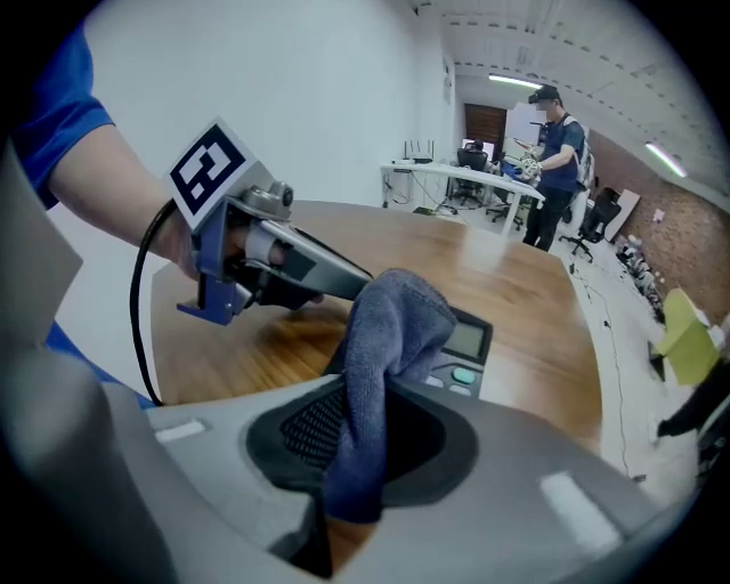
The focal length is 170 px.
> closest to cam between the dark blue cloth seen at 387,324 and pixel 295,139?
the dark blue cloth seen at 387,324
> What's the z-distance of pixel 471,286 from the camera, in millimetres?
approx. 216 mm
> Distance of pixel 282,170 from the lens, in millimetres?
approx. 631 mm
